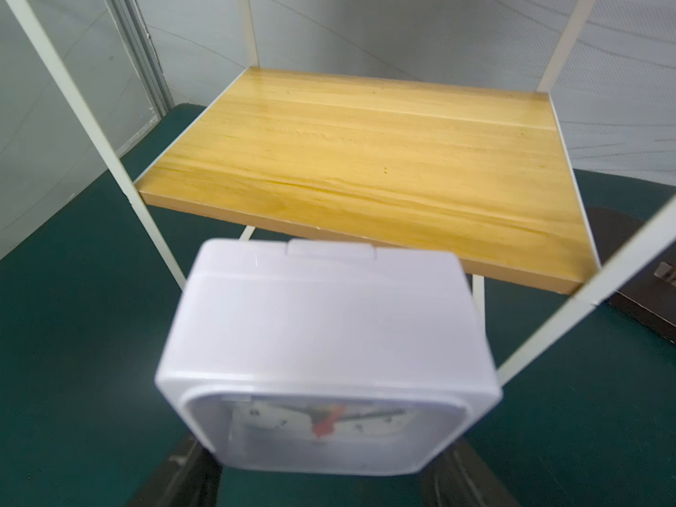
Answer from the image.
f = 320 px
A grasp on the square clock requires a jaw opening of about 2.4 inches.
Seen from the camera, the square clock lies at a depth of 2.4 inches.
